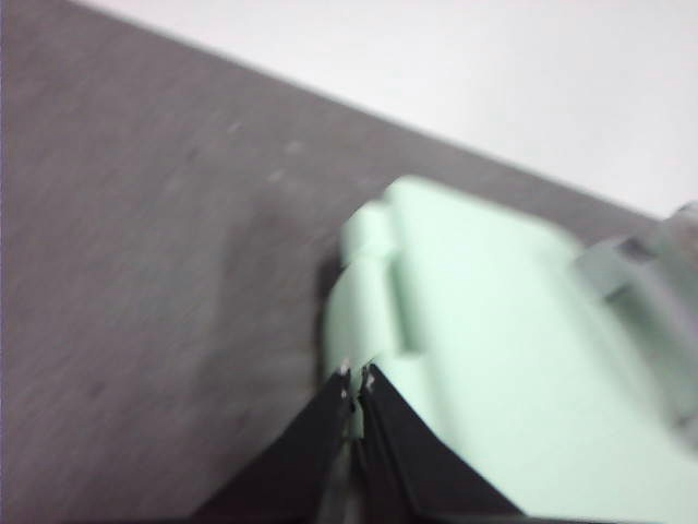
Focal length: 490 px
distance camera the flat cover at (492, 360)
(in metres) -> The flat cover at (492, 360) sits about 0.24 m away.
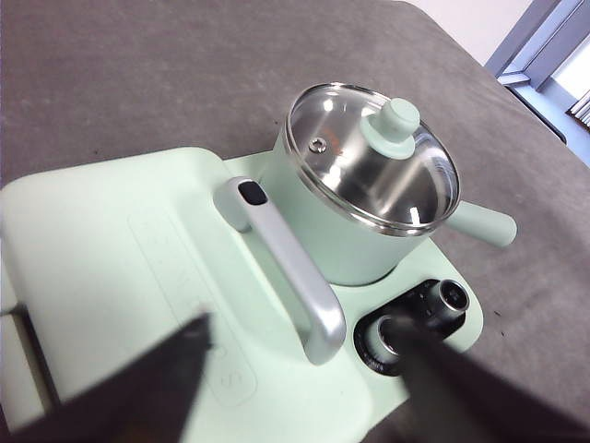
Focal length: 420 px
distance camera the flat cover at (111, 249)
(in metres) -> The flat cover at (111, 249) sits about 0.27 m away.
